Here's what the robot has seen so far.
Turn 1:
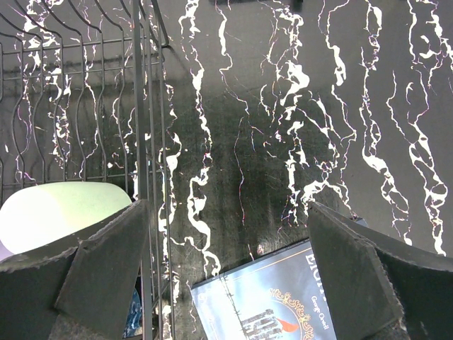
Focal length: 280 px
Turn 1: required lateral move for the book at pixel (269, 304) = right
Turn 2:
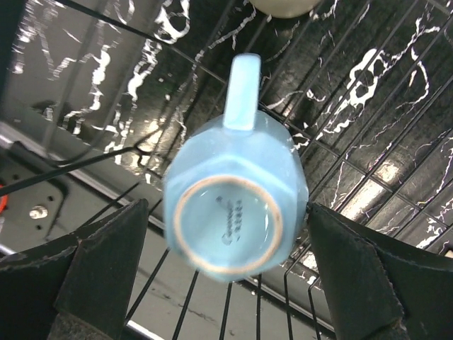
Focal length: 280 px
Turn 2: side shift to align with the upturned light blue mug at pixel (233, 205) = 0.4 centimetres to the right
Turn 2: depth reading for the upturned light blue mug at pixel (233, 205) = 11.4 centimetres
